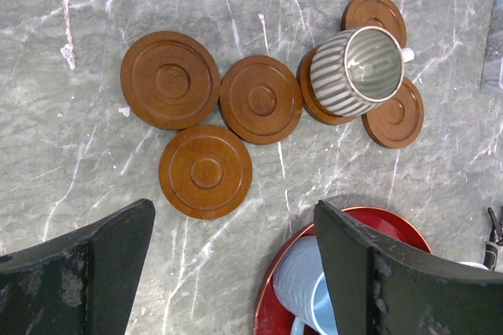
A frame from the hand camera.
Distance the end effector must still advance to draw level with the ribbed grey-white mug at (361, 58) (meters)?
0.265 m
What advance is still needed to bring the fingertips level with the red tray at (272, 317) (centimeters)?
1.2 cm
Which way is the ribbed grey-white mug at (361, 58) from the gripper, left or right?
right
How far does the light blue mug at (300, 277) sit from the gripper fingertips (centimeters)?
21.4 cm
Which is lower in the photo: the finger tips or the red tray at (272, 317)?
the red tray at (272, 317)
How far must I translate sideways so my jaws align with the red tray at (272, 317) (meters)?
right: 0.041 m
